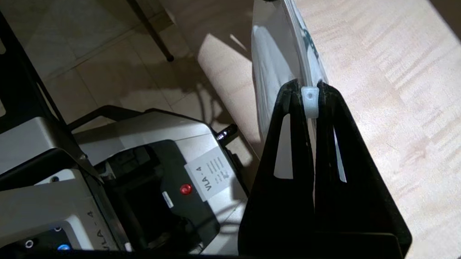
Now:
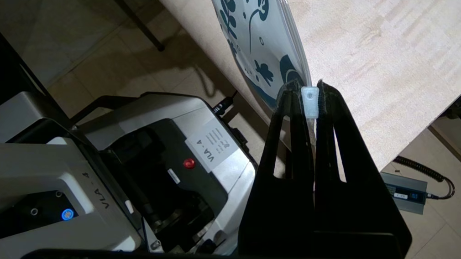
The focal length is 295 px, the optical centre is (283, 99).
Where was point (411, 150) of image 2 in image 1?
hidden
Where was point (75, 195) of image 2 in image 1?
[75, 235]
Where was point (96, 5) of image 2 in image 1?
[110, 5]
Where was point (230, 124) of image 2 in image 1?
[229, 148]
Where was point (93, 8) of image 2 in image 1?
[107, 7]
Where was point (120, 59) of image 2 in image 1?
[126, 63]
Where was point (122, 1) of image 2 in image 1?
[141, 13]
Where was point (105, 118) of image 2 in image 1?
[106, 129]
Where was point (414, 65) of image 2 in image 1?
[453, 192]
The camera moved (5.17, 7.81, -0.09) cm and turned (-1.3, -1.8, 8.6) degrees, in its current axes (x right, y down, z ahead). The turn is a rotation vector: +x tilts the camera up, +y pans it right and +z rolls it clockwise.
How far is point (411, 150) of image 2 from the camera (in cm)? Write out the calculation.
Same point in image 1: hidden, so can't triangulate
Depth ≈ 107.7 cm
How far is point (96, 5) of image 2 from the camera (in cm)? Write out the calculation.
Same point in image 1: (110, 5)
Lens distortion: small
With the camera's turn undone = (110, 5) rotated by (1.3, 1.8, -8.6) degrees = (109, 25)
Disparity in y = 25 − 5 = 20 px
Pixels from centre = 25 − 99 = -74 px
Depth = (focal length × move down − pixels from centre × move ahead) / disparity = (295 × 7.81 − (-74) × (-0.09)) / 20 = (2303.95 − 6.66) / 20 = 2297.29 / 20 = 114.9 cm
